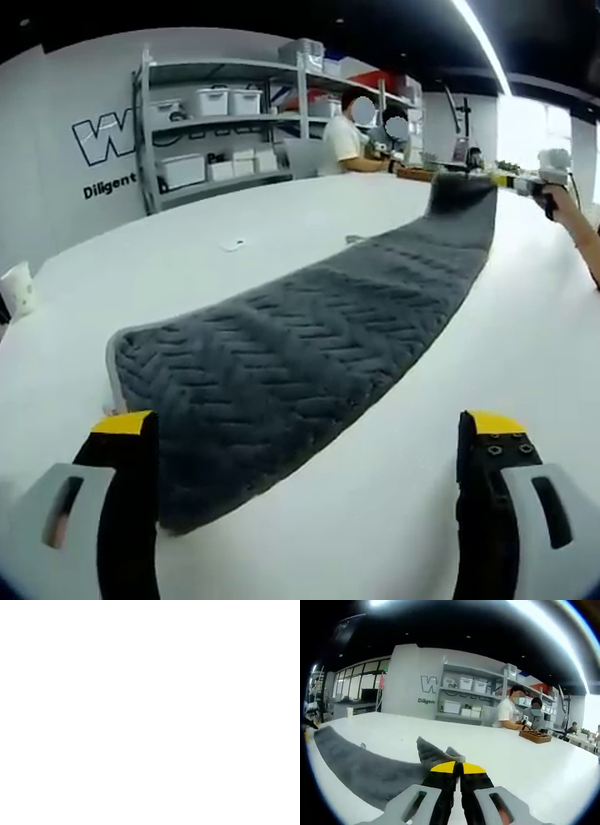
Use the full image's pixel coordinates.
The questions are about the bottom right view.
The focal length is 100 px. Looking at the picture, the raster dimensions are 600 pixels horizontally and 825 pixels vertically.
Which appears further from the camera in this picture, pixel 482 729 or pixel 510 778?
pixel 482 729

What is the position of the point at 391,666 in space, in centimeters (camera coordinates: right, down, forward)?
(-185.9, -146.1, 218.2)

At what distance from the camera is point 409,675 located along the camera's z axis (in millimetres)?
2384

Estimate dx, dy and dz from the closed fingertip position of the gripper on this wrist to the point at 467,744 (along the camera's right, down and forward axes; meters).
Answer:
(0.054, 0.087, 0.376)

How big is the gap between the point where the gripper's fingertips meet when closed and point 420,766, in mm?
187

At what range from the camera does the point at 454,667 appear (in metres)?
2.163

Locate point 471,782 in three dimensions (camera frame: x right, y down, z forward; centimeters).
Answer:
(1.4, 5.6, 7.1)

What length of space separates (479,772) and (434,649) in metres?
3.128

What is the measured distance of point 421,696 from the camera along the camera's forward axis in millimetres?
2567

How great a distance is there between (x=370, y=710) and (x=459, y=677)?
271.4 cm

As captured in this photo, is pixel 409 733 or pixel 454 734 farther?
pixel 454 734

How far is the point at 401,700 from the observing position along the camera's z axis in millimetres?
2451

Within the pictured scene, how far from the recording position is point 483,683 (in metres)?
2.055

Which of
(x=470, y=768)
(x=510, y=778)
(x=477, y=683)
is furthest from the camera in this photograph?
(x=477, y=683)

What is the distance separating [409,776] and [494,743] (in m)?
0.495

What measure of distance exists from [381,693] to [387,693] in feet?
0.666

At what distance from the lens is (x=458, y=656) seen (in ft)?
8.266

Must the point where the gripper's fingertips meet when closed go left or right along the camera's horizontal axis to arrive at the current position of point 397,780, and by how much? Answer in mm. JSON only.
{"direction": "left", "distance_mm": 146}

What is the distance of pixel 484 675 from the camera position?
7.668 ft

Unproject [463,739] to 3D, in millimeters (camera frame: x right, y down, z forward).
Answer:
(46, 131, 567)

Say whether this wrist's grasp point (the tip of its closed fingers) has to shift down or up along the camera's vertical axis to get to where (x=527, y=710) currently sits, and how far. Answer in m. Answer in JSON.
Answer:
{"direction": "up", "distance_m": 0.161}

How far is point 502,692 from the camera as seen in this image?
2093 mm

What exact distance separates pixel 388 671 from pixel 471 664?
8.042ft

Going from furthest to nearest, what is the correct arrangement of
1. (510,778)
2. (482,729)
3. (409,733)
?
1. (482,729)
2. (409,733)
3. (510,778)

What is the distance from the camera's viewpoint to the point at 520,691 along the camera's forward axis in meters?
1.184

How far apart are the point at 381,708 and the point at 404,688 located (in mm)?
917

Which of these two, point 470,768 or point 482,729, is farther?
point 482,729
